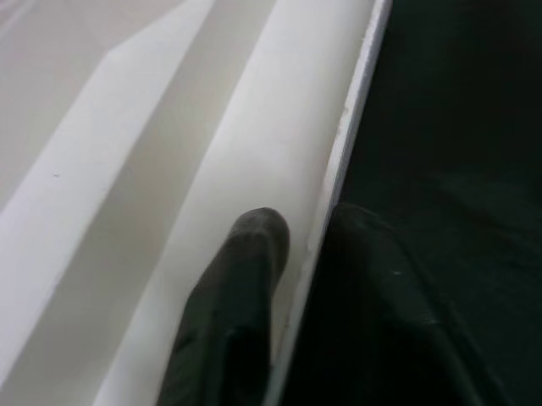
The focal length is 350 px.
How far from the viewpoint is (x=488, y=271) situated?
0.10 m

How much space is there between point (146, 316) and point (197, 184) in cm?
5.8

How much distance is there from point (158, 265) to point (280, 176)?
0.200ft

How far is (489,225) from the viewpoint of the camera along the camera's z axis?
4.10 inches

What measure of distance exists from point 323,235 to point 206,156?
0.297 ft

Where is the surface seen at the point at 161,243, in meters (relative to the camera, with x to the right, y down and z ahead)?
(-0.048, 0.017, 0.144)

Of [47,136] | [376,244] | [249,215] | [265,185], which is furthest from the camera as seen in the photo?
[47,136]

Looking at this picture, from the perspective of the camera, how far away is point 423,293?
61 mm

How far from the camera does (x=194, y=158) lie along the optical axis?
0.16 m

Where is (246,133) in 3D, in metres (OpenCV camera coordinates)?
(-0.013, -0.032, 0.160)

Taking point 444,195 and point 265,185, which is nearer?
point 444,195

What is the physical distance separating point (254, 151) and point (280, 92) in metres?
0.04

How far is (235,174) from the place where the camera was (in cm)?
15.3

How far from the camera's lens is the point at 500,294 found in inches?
3.74

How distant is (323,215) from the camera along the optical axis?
83mm

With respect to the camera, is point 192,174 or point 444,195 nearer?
point 444,195

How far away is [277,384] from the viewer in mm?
72

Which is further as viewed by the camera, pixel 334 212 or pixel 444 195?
pixel 444 195

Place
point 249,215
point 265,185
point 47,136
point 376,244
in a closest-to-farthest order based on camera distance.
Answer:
point 376,244 < point 249,215 < point 265,185 < point 47,136

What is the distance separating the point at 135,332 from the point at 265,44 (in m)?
0.15

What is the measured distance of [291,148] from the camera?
5.86 inches

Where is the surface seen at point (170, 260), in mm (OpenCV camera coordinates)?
(-42, 24, 138)

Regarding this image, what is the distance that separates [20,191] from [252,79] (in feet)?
0.44
